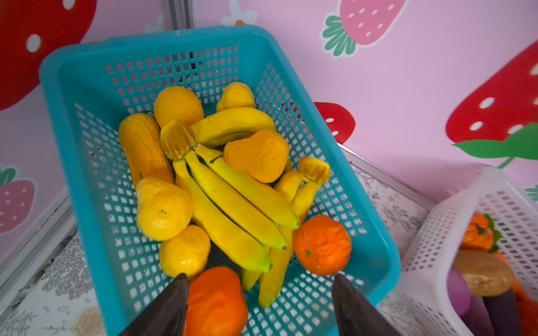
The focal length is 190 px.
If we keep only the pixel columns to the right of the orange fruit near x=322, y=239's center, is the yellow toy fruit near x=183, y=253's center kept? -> no
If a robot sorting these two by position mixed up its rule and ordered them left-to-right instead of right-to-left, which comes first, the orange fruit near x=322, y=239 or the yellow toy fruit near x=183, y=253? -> the yellow toy fruit
